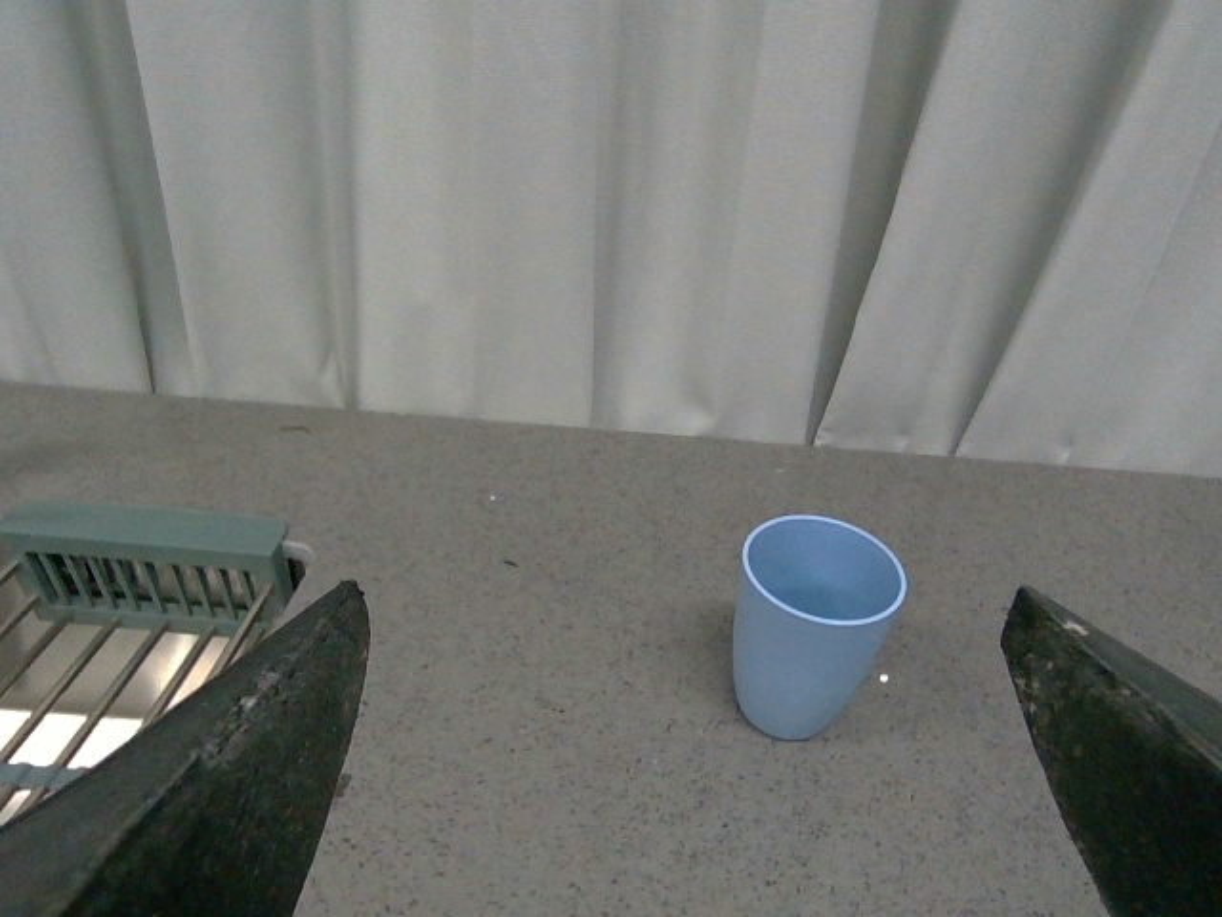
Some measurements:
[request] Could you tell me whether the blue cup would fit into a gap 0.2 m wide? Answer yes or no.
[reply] Yes.
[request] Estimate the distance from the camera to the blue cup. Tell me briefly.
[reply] Roughly 0.342 m from the viewpoint.
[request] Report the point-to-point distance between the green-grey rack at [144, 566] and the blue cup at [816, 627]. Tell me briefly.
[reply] ~0.427 m
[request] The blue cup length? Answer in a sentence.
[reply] I'd guess 0.118 m.
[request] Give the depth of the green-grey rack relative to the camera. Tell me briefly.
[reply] 0.495 m, roughly.
